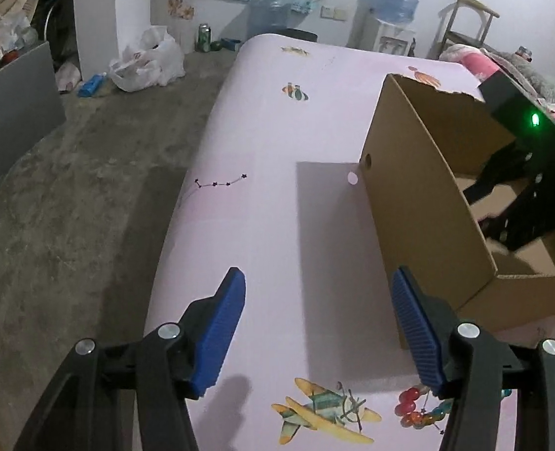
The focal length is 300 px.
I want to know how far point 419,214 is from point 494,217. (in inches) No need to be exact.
~3 inches.
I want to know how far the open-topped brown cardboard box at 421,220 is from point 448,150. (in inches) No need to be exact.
~7 inches.
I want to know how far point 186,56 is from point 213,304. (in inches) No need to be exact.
~76 inches.
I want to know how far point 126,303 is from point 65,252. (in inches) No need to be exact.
~11 inches.
